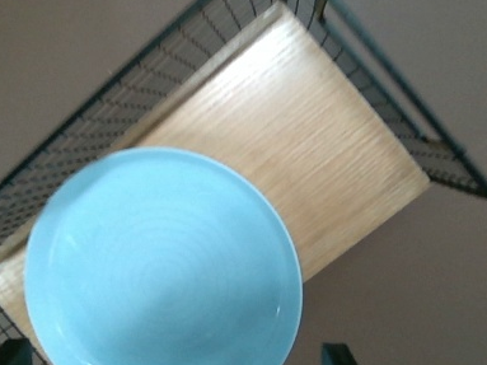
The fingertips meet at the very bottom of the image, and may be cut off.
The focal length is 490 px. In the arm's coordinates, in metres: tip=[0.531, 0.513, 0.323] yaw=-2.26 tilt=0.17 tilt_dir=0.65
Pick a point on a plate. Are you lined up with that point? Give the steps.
Plate: pixel (164, 275)
Where the gripper would land: (236, 249)
Error right in the image ≈ -0.050 m
Error up in the image ≈ -0.021 m
Image right, in the arm's axes = (cos(yaw), sin(yaw)) = (cos(-2.26), sin(-2.26)) = (-0.636, -0.772)
Image up, in the arm's axes = (-sin(yaw), cos(yaw)) = (0.772, -0.636)
Move = error right · image right + error up · image up = -0.050 · (-0.636, -0.772) + (-0.021) · (0.772, -0.636) = (0.016, 0.052) m
Target = tip + move = (0.531, 0.513) + (0.016, 0.052) = (0.547, 0.565) m
Distance to move = √(0.016² + 0.052²) = 0.054 m
Lined up (within 0.02 m)? 0.054 ≥ 0.02, so no
